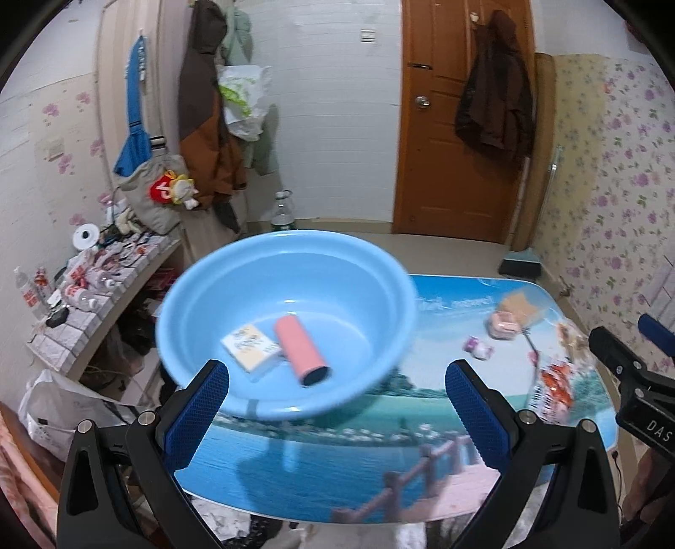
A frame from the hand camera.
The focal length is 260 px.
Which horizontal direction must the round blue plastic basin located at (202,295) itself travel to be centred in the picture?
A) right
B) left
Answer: A
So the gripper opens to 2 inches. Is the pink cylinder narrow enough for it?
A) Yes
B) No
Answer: A
